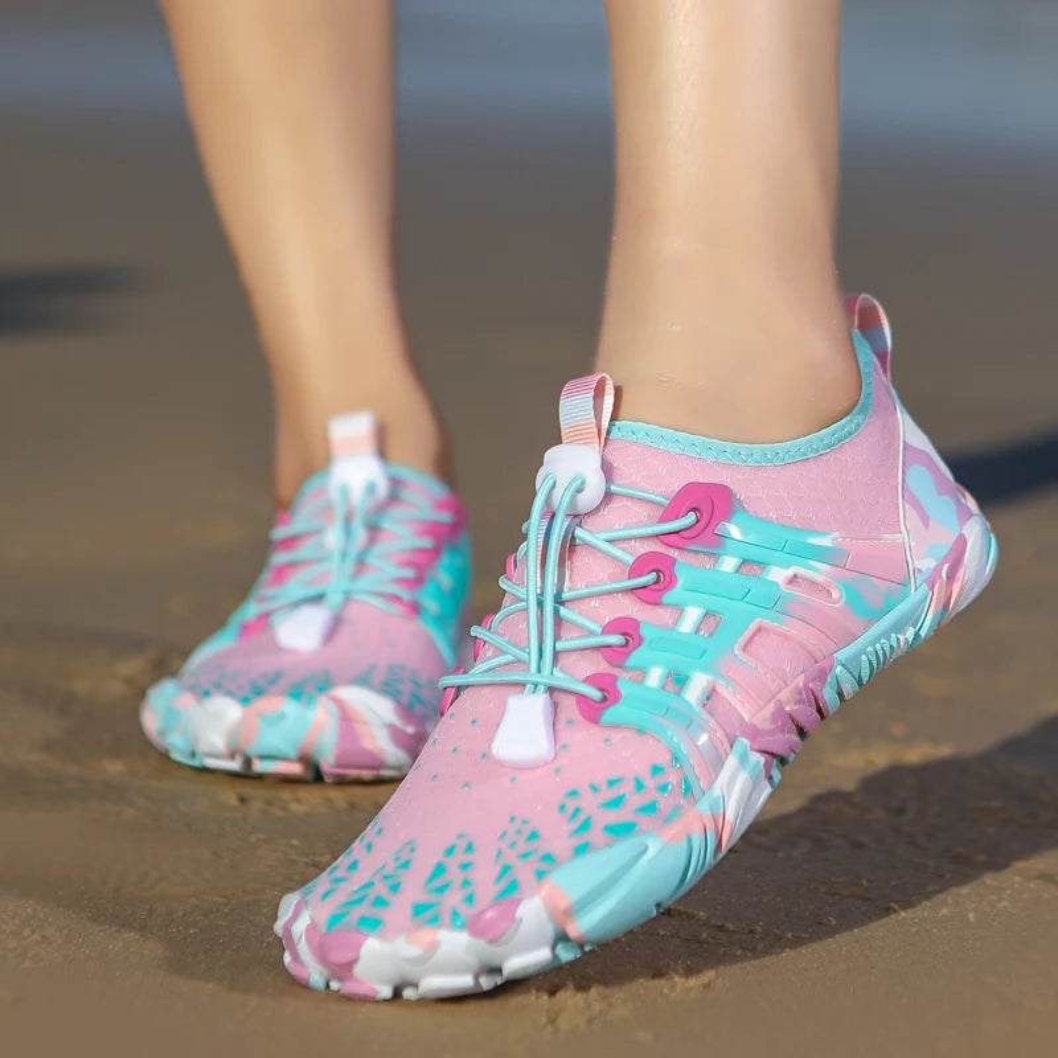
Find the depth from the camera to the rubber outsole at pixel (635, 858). 781 mm
